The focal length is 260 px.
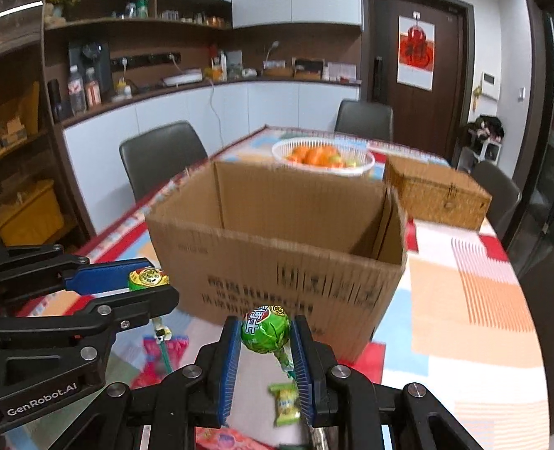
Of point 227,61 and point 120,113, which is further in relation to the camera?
point 227,61

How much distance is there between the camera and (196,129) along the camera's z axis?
143.4 cm

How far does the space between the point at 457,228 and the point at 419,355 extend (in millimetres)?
373

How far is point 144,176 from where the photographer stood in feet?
2.705

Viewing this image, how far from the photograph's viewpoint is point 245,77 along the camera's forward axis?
187.2 cm

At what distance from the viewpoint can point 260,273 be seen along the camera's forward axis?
20.4cm

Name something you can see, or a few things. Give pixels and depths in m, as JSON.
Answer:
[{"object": "patchwork tablecloth", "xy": [469, 300], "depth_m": 0.311}, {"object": "small green candy packet", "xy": [286, 402], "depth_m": 0.200}, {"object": "wicker chest", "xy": [435, 194], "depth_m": 0.464}, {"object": "green lollipop", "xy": [265, 327], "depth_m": 0.106}]

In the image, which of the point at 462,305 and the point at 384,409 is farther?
the point at 462,305

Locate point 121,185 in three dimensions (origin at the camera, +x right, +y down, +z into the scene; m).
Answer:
(-0.708, -0.202, 1.018)

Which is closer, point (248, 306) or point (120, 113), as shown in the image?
point (248, 306)

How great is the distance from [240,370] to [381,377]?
0.158m

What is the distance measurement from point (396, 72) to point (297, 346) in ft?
8.151

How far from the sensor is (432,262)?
38.9 centimetres

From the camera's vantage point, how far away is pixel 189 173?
68.5cm

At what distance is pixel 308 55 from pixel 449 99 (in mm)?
1322

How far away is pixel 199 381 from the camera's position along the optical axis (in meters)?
0.065

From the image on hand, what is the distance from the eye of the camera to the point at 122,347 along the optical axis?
250 mm

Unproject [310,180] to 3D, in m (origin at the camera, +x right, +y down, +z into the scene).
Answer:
(0.040, -0.053, 0.302)
